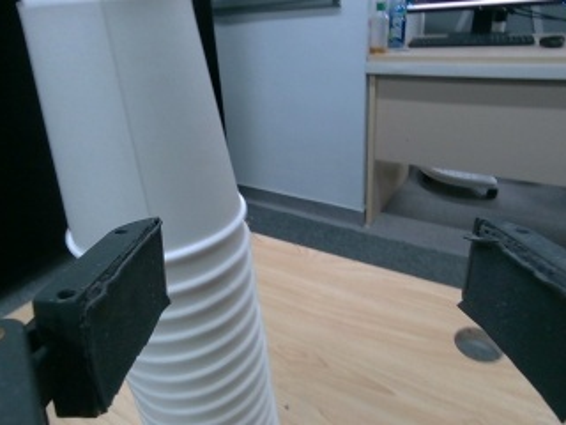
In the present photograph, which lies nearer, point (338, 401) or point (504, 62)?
point (338, 401)

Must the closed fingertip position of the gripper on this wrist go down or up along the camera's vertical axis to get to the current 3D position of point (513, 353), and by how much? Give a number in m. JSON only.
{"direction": "down", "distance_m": 0.023}

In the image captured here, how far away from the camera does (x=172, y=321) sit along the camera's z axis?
0.590 ft

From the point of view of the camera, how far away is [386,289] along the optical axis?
0.507 meters

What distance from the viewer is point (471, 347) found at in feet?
1.362

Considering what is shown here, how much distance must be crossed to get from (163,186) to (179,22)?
0.215 ft

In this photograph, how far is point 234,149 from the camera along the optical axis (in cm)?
197.9

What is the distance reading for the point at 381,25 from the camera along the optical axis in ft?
4.536

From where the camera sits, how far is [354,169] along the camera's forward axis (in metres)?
1.655

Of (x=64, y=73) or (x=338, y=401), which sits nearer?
(x=64, y=73)

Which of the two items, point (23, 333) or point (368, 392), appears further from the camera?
point (368, 392)

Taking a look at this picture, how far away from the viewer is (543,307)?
0.233 ft

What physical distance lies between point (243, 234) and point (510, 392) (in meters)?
0.334

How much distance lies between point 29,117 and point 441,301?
137.9cm

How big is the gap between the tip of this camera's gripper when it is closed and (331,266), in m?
0.457

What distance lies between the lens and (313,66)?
153.5 centimetres

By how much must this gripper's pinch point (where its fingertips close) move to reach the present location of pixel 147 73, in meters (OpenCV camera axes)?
(-0.060, -0.059, 0.033)

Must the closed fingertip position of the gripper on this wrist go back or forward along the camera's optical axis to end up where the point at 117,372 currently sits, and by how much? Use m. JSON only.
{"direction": "back", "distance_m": 0.040}

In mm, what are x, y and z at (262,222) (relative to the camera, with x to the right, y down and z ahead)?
(-97, 47, 1845)

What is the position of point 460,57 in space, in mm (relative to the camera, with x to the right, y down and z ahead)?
(595, -518, 1280)

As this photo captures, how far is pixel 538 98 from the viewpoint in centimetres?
119.5

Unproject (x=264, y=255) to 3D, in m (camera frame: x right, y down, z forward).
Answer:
(-0.029, 0.067, 0.597)

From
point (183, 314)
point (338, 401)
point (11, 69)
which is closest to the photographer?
point (183, 314)

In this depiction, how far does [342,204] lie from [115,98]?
5.457 ft

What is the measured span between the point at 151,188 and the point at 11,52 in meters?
1.377

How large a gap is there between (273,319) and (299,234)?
1.251 meters

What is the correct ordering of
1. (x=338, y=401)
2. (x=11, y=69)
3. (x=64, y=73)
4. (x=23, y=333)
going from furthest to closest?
(x=11, y=69) → (x=338, y=401) → (x=64, y=73) → (x=23, y=333)
